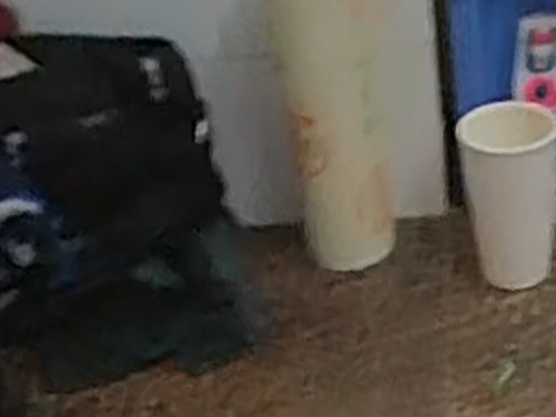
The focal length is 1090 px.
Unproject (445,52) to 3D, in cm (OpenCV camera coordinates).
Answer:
(16.1, -14.9, 104.6)

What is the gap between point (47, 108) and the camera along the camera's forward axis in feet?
3.369

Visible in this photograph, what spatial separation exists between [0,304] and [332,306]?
29.2 centimetres

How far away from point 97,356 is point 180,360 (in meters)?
0.074

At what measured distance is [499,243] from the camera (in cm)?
107.2

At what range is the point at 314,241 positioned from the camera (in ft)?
3.637

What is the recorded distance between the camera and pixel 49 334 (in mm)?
970

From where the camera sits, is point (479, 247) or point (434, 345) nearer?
point (434, 345)

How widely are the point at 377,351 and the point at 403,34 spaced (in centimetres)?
28.3

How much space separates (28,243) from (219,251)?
18.6 centimetres

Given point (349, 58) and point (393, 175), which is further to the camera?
point (393, 175)

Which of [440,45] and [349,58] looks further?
[440,45]

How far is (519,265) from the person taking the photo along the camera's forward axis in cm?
108.8

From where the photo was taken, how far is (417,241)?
3.520ft

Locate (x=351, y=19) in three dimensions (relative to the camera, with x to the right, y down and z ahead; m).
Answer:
(0.062, -0.158, 0.922)

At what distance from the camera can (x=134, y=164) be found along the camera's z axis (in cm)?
107.1

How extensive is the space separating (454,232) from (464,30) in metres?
0.197

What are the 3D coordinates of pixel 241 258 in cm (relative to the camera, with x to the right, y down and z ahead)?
(-3.4, 4.7, 103.7)

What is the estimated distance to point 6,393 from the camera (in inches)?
36.69

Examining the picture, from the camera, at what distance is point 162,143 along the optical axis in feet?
3.443

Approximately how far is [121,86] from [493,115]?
334 mm
